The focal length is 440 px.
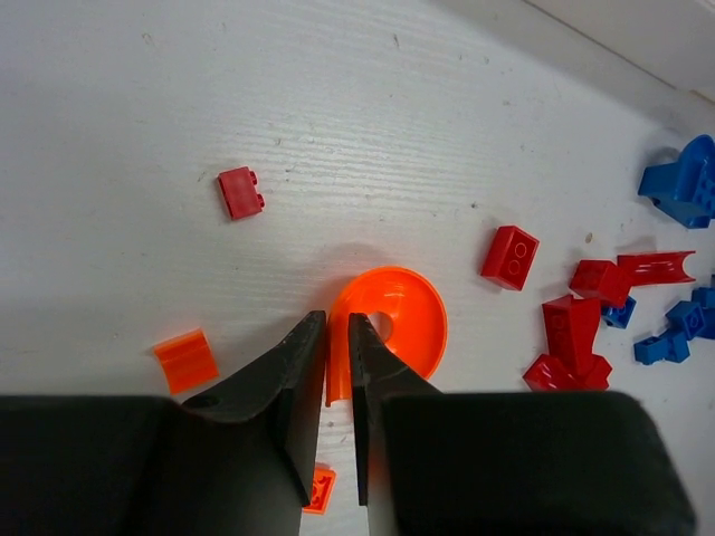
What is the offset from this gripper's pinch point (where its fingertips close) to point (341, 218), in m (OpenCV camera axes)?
(-0.001, -0.037, 0.015)

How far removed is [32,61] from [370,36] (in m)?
0.111

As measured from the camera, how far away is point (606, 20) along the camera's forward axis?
190mm

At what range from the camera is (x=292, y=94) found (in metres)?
0.155

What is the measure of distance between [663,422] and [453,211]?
0.181m

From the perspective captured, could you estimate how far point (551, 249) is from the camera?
8.06 inches

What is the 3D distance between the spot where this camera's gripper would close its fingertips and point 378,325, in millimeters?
22

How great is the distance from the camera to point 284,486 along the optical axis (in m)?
0.072

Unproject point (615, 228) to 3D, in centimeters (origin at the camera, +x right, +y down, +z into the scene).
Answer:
(13.0, -2.3, 22.0)

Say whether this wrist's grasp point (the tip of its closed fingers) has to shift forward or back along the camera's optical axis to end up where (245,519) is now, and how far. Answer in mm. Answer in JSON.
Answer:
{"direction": "back", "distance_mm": 91}

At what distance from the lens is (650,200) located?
0.229 meters

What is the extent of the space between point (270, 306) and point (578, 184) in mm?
157

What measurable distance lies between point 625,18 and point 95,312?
0.774 ft

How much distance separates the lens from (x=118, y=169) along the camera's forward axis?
0.136m

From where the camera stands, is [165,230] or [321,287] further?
[321,287]

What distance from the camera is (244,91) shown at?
0.489ft

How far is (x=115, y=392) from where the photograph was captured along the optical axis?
0.138 metres

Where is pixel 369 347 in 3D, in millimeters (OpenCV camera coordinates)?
(2, 18, 107)

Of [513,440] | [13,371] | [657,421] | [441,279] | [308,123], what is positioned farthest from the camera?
[657,421]

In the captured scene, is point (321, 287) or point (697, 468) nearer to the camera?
point (321, 287)

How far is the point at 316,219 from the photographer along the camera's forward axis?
16.1 cm

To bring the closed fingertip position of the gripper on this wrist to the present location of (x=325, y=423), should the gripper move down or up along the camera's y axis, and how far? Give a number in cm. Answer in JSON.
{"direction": "down", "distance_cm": 4.1}

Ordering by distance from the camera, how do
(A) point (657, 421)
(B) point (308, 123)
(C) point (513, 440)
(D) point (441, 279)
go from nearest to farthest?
(C) point (513, 440)
(B) point (308, 123)
(D) point (441, 279)
(A) point (657, 421)

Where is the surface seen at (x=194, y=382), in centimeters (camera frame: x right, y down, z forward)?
(-5.5, 3.6, 14.4)

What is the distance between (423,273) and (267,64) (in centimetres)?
9.7

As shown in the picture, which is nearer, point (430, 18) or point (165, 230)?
point (165, 230)

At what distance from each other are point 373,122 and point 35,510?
160 mm
